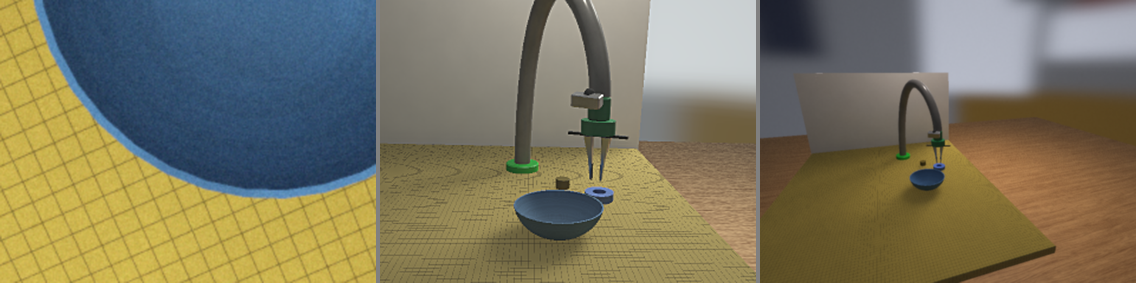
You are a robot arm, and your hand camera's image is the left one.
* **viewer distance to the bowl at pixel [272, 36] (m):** 0.227
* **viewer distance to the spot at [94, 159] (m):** 0.234
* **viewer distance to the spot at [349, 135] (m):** 0.202
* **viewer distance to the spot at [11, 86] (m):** 0.234
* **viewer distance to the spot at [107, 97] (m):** 0.192
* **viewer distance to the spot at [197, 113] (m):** 0.217
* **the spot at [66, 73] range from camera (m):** 0.179
